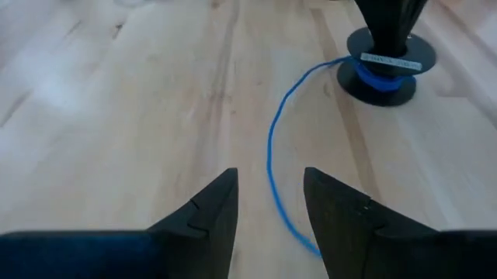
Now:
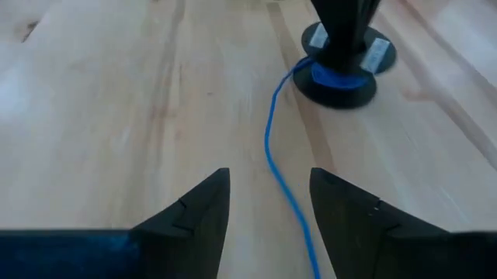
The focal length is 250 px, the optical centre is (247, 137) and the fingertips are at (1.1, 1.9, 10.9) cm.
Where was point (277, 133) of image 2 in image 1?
[316, 122]
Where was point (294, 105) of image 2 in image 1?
[333, 97]
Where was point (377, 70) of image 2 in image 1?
[417, 72]
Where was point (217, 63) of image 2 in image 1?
[265, 58]
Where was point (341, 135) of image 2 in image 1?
[378, 129]
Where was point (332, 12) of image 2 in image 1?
[377, 18]
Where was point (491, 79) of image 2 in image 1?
out of view
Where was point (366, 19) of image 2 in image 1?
[408, 27]
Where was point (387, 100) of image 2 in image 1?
[424, 99]
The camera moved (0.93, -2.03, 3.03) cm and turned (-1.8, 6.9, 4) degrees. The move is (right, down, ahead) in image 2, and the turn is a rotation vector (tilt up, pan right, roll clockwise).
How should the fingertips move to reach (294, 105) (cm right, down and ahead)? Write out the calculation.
Same point in image 1: (333, 97)
Lens distortion: small
Without the rotation = (333, 97) rotated by (1.8, -6.9, -4) degrees = (298, 86)
Parallax in y = 86 - 105 = -19 px
Pixels from centre = 86 - 137 = -51 px
Depth = (focal length * move down - pixels from centre * move ahead) / parallax = (250 * (-2.03) - (-51) * 3.03) / (-19) = (-507.5 - (-154.53)) / (-19) = -352.97 / (-19) = 18.6 cm
Right of the camera = (x - centre x) * depth / focal length = (294 - 247) * 18.6 / 250 = 3.5 cm
Down from the camera = (y - centre y) * depth / focal length = (105 - 137) * 18.6 / 250 = -2.4 cm
Offset = (right, down, depth) - fingertips = (3.5, -2.4, 18.6) - (1.1, 1.9, 10.9) = (2.4, -4.3, 7.7) cm
If I closed now, would that point be between the fingertips? no
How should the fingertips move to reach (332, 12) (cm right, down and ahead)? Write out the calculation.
Same point in image 1: (377, 18)
Lens distortion: small
Without the rotation = (377, 18) rotated by (1.8, -6.9, -4) degrees = (334, 7)
Parallax in y = 7 - 12 = -5 px, too small to triangulate
Depth ~ 15.3 cm
Right of the camera ~ 5.3 cm
Down from the camera ~ -7.8 cm
Offset = (right, down, depth) - fingertips = (5.3, -7.8, 15.3) - (1.1, 1.9, 10.9) = (4.2, -9.7, 4.4) cm
If I closed now, would that point be between the fingertips? no
